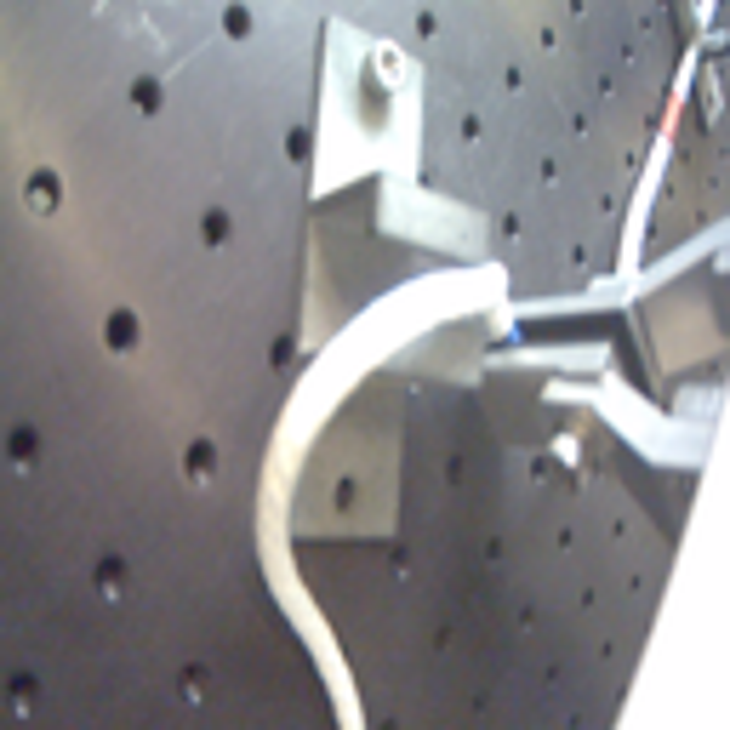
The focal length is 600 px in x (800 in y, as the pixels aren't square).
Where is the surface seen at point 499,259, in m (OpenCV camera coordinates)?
(0.035, -0.023, 0.162)

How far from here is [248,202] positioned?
0.390 ft

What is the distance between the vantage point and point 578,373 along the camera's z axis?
0.108m

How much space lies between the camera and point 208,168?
0.114 m

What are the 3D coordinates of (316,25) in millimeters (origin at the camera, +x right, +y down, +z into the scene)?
(-12, -59, 128)

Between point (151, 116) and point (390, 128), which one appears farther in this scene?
point (390, 128)

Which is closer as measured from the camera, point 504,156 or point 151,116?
point 151,116

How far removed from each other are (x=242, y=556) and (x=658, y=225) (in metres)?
0.189

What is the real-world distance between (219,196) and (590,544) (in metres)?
0.147

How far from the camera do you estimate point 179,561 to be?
11.1 centimetres

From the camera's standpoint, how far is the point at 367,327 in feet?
0.329

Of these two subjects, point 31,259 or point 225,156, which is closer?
point 31,259

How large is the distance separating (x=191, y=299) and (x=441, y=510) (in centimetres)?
7.5

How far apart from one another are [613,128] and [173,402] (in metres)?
0.169

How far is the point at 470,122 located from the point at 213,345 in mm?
88

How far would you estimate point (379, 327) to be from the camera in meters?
0.100

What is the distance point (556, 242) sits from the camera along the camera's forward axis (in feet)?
0.584

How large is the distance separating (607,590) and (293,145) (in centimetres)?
15.7

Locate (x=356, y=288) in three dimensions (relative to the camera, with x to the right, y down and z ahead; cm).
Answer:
(-0.3, -1.3, 13.1)

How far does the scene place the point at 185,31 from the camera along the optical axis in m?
0.110

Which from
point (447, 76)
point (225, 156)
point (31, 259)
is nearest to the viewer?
point (31, 259)

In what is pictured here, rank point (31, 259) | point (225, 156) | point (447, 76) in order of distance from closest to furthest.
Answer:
point (31, 259)
point (225, 156)
point (447, 76)

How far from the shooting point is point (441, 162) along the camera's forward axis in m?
0.150
